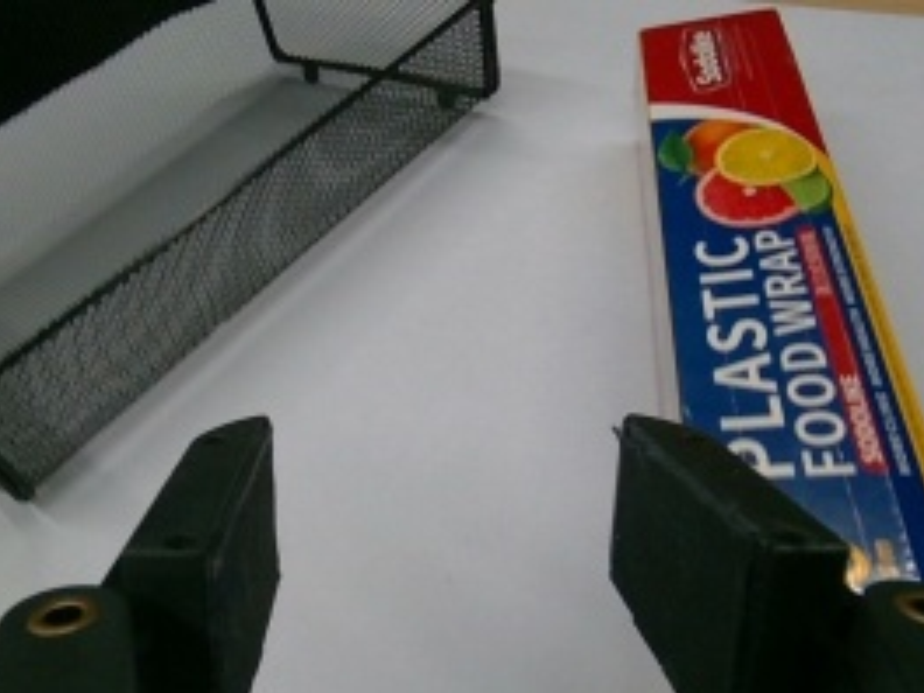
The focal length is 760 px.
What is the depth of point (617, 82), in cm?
38.6
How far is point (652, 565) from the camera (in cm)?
9.0
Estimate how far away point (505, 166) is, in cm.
36.1
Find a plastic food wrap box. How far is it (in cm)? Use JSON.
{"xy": [775, 337], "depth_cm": 19.1}
